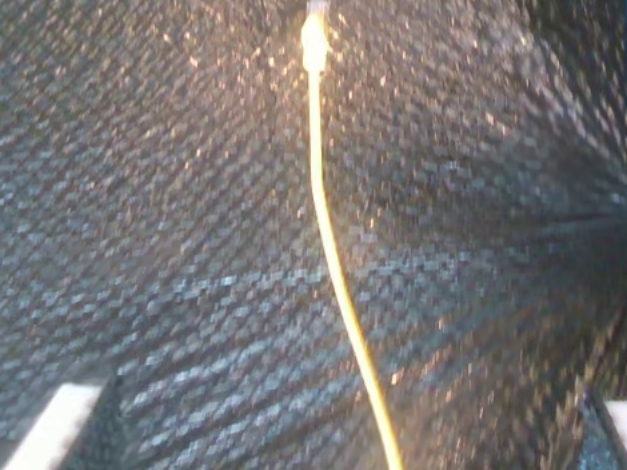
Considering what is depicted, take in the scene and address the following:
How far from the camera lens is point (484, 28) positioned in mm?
446

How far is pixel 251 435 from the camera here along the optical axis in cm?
42.6

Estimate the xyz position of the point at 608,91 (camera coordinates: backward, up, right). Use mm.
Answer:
(-450, 81, 167)

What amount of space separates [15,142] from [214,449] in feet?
0.624

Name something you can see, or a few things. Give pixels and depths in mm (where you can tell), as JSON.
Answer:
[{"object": "mat", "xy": [122, 218], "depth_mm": 435}, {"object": "yellow cable", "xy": [334, 271]}]

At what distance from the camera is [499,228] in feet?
1.445

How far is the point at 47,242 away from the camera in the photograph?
43.3cm

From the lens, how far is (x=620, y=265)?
44.4 centimetres

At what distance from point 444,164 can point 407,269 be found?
0.200 feet

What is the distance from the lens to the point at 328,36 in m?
0.444

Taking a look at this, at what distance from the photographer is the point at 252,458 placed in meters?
0.425

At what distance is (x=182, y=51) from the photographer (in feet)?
1.445

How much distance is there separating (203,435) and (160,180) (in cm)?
13.4

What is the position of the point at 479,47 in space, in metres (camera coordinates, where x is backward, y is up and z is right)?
(-0.446, 0.105, 0.092)

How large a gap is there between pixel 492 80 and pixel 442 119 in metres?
0.036
